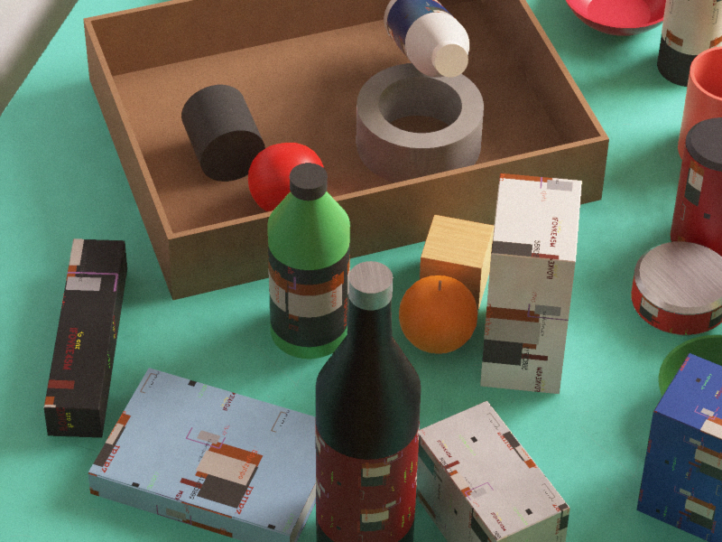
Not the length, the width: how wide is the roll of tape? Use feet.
around 0.4 ft
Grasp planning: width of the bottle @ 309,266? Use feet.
around 0.2 ft
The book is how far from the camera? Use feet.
around 5.7 ft
